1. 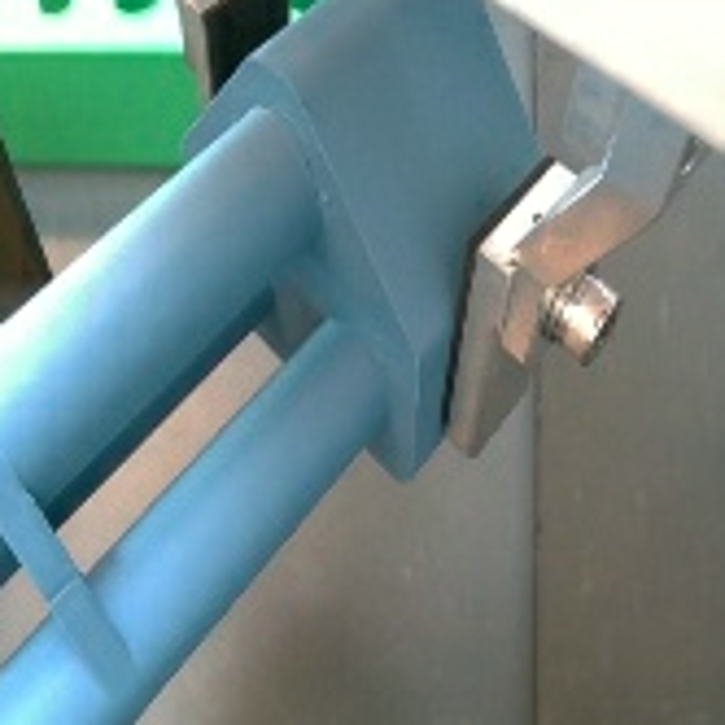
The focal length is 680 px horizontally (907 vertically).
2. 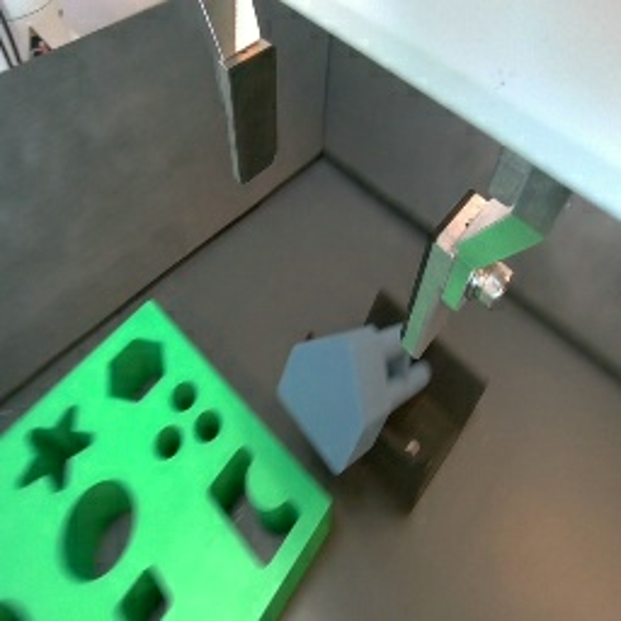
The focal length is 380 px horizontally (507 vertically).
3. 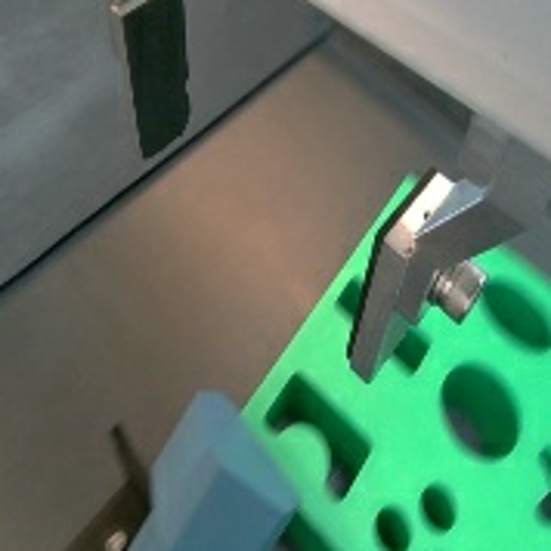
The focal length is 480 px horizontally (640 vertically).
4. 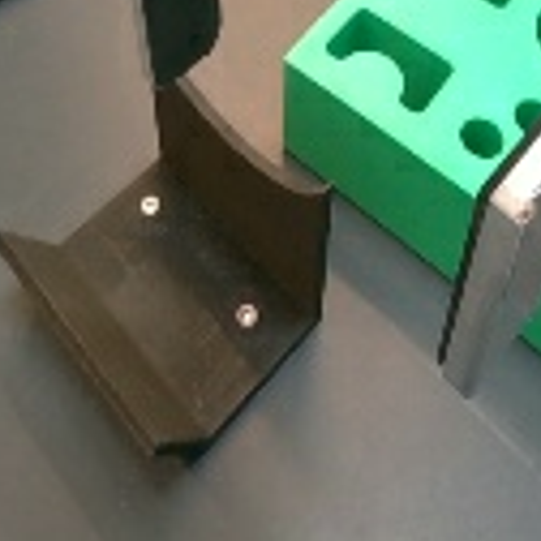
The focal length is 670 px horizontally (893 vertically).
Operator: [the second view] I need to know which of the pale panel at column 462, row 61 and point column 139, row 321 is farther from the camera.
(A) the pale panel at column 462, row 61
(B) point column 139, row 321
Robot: B
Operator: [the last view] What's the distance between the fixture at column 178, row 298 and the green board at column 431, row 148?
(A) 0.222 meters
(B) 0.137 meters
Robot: B
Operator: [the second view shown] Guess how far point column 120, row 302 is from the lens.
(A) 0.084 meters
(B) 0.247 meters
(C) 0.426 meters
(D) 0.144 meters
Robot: C
